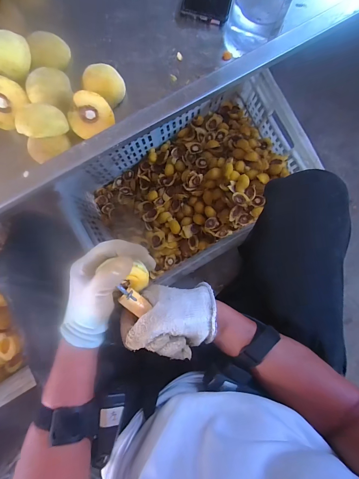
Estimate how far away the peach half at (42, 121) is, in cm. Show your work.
Edge pixels: (14, 124), (68, 124)
Physical size ~ 7.5 cm
Size in pixels = 68 - 14 = 54 px
Focal length ~ 250 px
Distance from the camera = focal length * physical size / size in pixels = 250 * 7.5 / 54 = 34.7 cm
